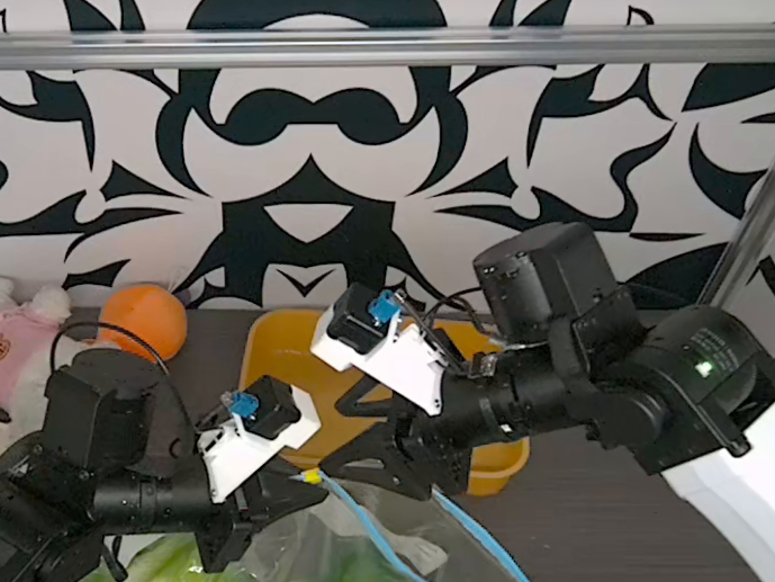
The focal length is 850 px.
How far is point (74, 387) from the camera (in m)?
0.507
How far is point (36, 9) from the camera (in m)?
0.930
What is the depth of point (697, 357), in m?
0.438
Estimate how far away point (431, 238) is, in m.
1.177
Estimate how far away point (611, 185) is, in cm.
112.8
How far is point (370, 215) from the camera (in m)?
1.158
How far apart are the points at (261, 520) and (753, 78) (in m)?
0.857
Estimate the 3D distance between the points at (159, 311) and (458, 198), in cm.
42.3
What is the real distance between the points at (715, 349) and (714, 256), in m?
0.888
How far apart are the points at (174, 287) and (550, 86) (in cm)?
54.1
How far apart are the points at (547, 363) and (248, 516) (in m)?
0.215
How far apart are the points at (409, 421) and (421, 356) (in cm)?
4.5
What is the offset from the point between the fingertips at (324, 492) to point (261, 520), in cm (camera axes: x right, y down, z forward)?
-4.8, 1.1, -8.1
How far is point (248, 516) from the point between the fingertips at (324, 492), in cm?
10.3
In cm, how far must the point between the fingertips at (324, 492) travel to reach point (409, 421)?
12.9
